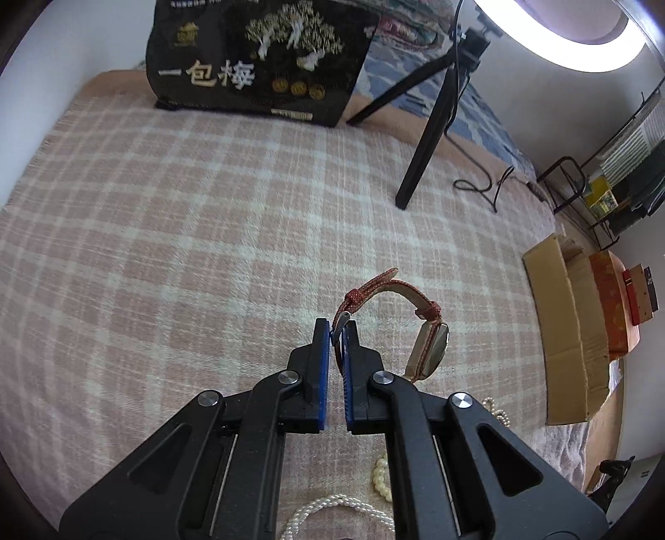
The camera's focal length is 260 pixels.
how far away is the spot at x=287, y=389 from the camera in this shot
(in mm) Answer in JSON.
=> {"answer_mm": 74}
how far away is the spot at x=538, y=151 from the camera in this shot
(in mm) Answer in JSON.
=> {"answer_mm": 1403}
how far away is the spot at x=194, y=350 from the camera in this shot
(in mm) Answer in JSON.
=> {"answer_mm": 138}
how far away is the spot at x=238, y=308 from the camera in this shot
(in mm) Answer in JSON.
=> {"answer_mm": 160}
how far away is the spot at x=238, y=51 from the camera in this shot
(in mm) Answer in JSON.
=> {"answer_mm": 177}
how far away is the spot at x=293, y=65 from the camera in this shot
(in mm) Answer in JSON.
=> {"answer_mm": 200}
